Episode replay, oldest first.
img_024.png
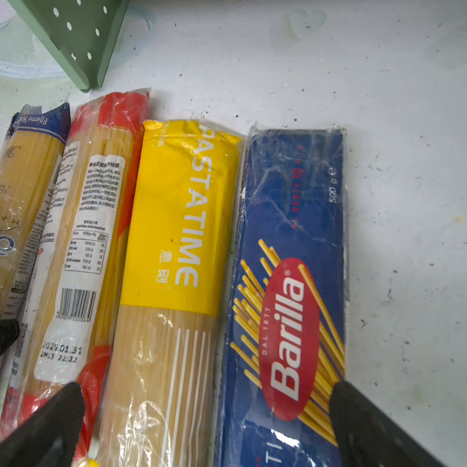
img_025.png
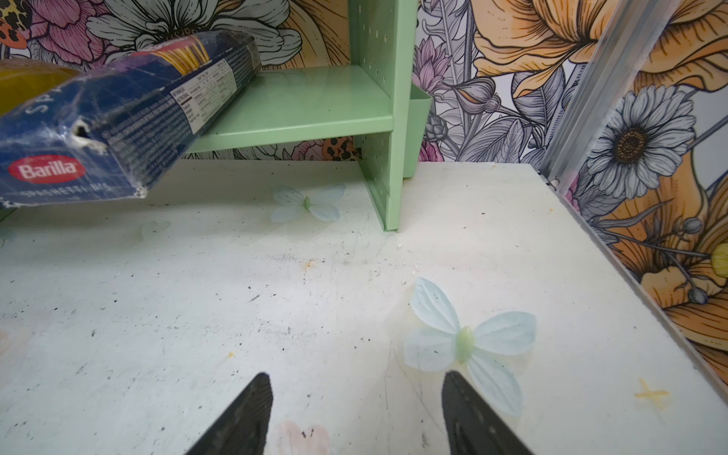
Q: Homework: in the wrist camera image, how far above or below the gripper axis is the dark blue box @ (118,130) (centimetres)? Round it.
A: That's 8 cm up, gripper frame.
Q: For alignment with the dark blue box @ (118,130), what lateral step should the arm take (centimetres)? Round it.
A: 11 cm left, approximately.
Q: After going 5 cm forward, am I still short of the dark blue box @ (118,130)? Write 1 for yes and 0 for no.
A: 1
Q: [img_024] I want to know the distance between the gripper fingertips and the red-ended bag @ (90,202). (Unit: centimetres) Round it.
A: Around 17 cm to the red-ended bag @ (90,202).
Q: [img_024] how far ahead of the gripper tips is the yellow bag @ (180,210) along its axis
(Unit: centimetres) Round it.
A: Approx. 12 cm.
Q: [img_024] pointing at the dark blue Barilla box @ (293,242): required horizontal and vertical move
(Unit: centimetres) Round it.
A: Correction is 5 cm right and 2 cm up.
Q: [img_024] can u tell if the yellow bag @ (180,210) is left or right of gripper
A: The yellow bag @ (180,210)? left.
